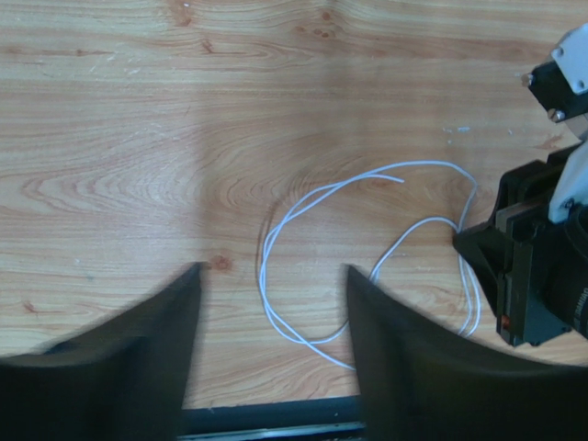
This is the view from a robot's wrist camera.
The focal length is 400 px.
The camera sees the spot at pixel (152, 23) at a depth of 23.7cm.
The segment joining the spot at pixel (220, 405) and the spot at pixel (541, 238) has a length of 24.5cm.
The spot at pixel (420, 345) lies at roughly 7.6cm from the camera.
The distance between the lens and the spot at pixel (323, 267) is 29.2cm.
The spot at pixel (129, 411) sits 7.0cm from the camera.
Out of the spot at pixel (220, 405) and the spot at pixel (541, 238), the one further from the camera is the spot at pixel (220, 405).
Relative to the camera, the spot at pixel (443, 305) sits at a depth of 31.9cm.
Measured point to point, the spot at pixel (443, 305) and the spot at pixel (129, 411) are 29.2cm apart.
